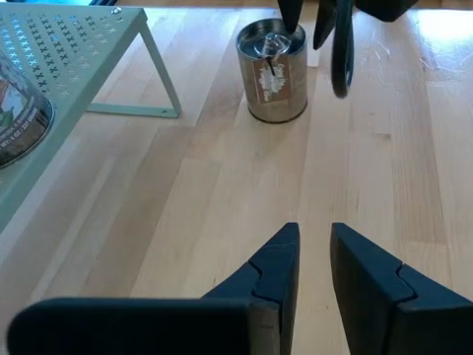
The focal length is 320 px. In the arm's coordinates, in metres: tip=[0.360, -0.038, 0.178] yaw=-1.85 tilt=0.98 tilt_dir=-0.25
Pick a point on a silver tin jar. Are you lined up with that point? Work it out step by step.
Silver tin jar: pixel (272, 72)
Where the gripper would land if it went straight down: (306, 338)
Offset right in the picture ≈ -0.026 m
Offset up in the picture ≈ 0.228 m
Picture right, in the arm's axes = (cos(yaw), sin(yaw)) = (cos(-1.85), sin(-1.85)) = (-0.276, -0.961)
Picture up, in the arm's axes = (-sin(yaw), cos(yaw)) = (0.961, -0.276)
Move = offset right · picture right + offset up · picture up = -0.026 · (-0.276, -0.961) + 0.228 · (0.961, -0.276) = (0.226, -0.038) m
Goal = tip + move = (0.360, -0.038) + (0.226, -0.038) = (0.586, -0.076) m
Distance to move = √(0.226² + (-0.038)²) = 0.229 m
Lined up (within 0.02 m)? 0.229 ≥ 0.02, so no
